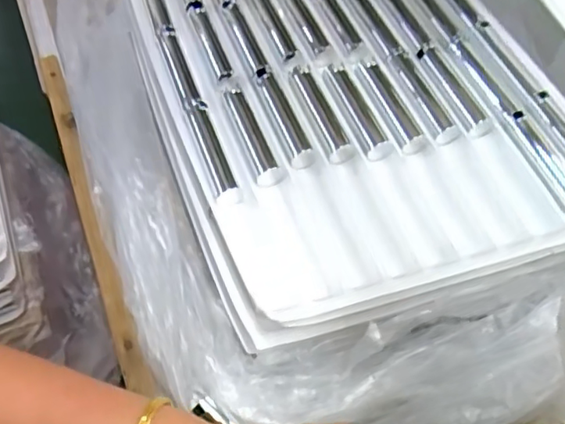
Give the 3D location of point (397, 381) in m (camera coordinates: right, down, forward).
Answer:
(0.078, 0.117, 0.398)

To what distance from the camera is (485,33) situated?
21.50 inches

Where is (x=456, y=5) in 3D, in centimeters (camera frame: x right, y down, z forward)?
(16.6, -19.8, 58.6)

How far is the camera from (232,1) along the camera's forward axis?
534 millimetres

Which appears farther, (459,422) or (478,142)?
(478,142)

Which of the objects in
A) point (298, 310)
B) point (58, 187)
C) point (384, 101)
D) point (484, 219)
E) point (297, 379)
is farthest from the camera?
point (58, 187)

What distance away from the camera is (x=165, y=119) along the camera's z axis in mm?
473

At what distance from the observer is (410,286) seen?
0.392 metres

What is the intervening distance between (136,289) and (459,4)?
417 mm

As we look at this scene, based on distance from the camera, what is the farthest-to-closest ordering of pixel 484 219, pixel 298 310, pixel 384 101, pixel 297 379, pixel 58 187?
pixel 58 187 → pixel 384 101 → pixel 484 219 → pixel 297 379 → pixel 298 310

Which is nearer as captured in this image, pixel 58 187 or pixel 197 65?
pixel 197 65

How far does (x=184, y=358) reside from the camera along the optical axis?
406 millimetres

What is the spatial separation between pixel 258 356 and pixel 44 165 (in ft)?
1.893

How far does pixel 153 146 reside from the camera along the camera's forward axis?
0.466 m

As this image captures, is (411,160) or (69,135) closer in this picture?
(411,160)

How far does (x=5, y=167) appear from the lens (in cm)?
77.1

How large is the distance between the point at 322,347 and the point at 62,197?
20.61 inches

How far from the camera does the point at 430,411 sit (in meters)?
0.396

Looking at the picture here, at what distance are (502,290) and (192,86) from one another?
0.282m

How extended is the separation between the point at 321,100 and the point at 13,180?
49.8 cm

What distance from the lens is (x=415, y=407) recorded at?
1.304 ft

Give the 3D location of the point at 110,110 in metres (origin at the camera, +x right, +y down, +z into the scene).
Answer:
(-0.156, -0.092, 0.506)

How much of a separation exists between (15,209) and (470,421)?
63.6cm
